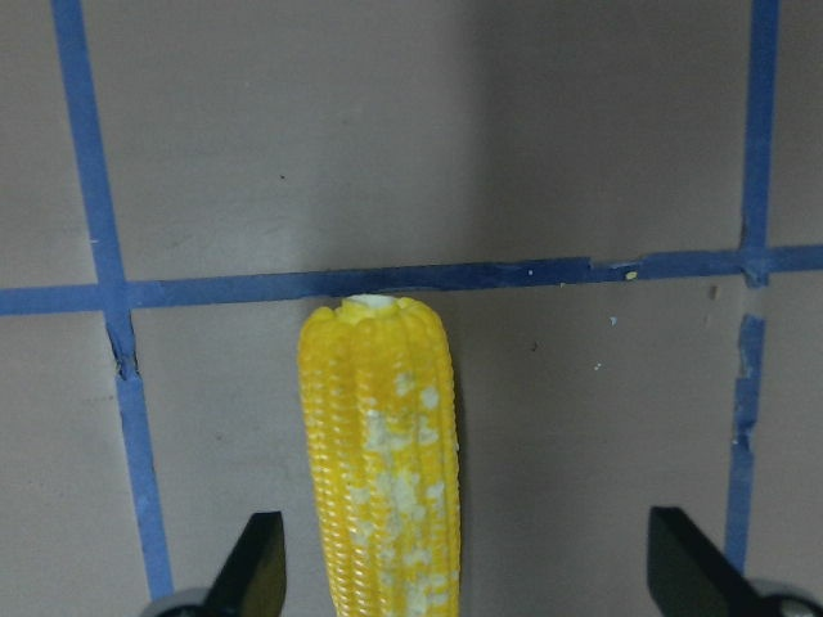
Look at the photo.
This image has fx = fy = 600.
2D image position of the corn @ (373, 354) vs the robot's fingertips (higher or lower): Higher.
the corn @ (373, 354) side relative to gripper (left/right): Left.
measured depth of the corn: 7.1 in.
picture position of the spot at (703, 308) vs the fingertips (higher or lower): Higher.
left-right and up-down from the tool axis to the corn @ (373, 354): 1.0 in to the left / 1.7 in up.
